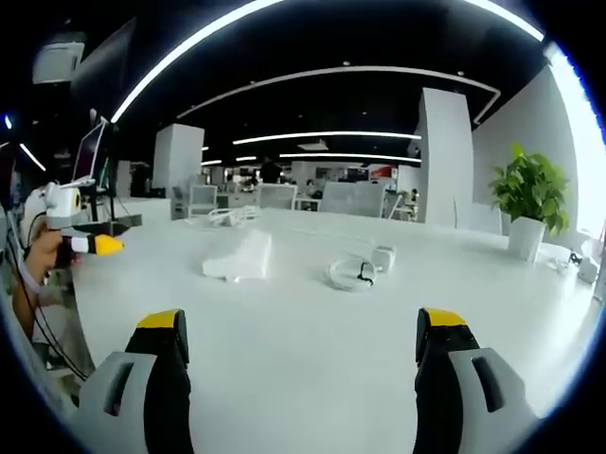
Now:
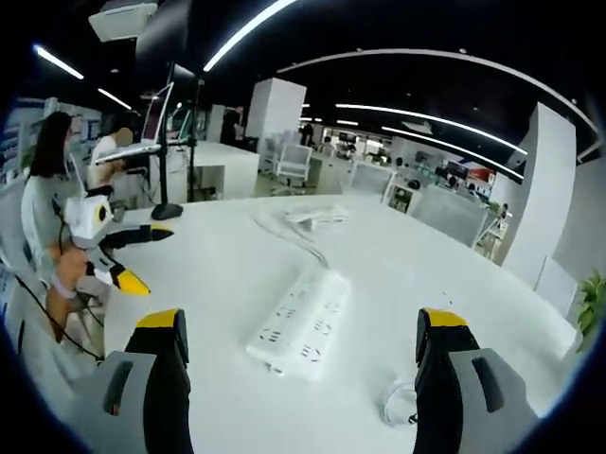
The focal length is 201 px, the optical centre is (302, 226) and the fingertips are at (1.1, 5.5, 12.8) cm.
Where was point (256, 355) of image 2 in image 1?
[212, 272]
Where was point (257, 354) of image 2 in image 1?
[212, 268]
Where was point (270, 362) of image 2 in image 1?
[224, 275]
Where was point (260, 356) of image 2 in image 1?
[216, 270]
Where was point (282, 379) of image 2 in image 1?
[238, 283]
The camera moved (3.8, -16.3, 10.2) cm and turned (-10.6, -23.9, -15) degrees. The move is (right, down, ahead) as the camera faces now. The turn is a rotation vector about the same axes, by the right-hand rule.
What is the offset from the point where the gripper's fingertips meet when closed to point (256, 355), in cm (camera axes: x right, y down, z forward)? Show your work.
Match in image 1: (212, 272)
Lens distortion: too large to triangulate
Depth ≈ 20.3 cm
Right of the camera ≈ -5.6 cm
Down from the camera ≈ 15.7 cm
Offset = (right, down, depth) - fingertips = (-5.6, 15.7, 20.3) - (1.1, 5.5, 12.8) = (-6.7, 10.2, 7.5) cm
Would closing now pinch that exact spot? no
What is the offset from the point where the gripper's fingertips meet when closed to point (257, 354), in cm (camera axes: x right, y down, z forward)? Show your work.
Match in image 1: (212, 268)
Lens distortion: too large to triangulate
Depth ≈ 20.2 cm
Right of the camera ≈ -5.4 cm
Down from the camera ≈ 15.4 cm
Offset = (right, down, depth) - fingertips = (-5.4, 15.4, 20.2) - (1.1, 5.5, 12.8) = (-6.5, 9.9, 7.4) cm
Would closing now pinch that exact spot? no
